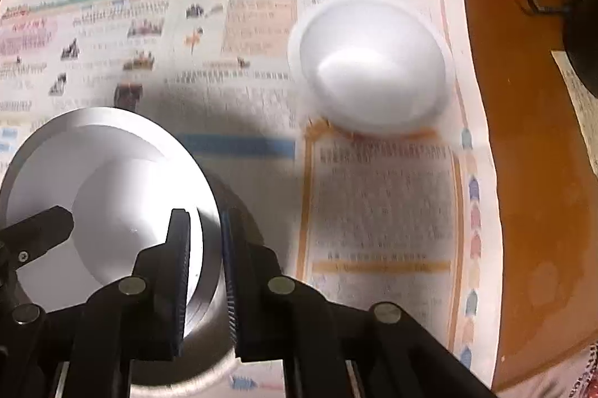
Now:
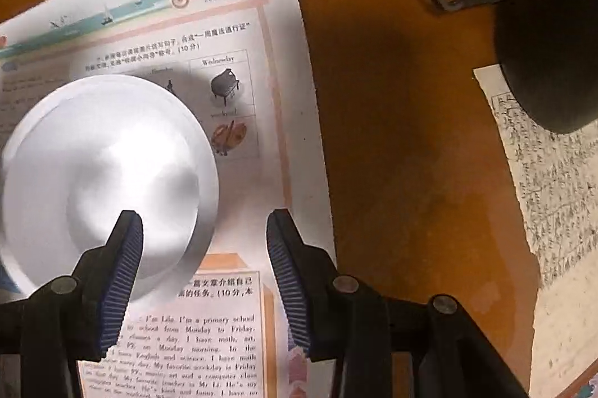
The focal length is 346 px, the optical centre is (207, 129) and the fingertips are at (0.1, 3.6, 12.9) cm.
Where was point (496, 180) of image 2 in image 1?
[569, 120]
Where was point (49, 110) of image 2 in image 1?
[323, 11]
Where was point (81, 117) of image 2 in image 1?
[363, 17]
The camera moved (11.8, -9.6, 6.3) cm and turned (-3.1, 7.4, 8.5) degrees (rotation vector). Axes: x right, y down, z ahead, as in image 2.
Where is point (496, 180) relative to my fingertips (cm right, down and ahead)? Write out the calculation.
Match in image 1: (569, 120)
Lens distortion: too large to triangulate
Estimated depth ≈ 15.0 cm
Right of the camera ≈ 17.2 cm
Down from the camera ≈ 3.0 cm
Offset = (right, down, depth) - fingertips = (17.2, 3.0, 15.0) - (0.1, 3.6, 12.9) = (17.1, -0.6, 2.1) cm
Between the fingers? no
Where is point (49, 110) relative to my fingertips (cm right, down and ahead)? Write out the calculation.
Match in image 1: (323, 11)
Lens distortion: too large to triangulate
Estimated depth ≈ 15.1 cm
Right of the camera ≈ -7.5 cm
Down from the camera ≈ -0.9 cm
Offset = (right, down, depth) - fingertips = (-7.5, -0.9, 15.1) - (0.1, 3.6, 12.9) = (-7.6, -4.5, 2.2) cm
Between the fingers? no
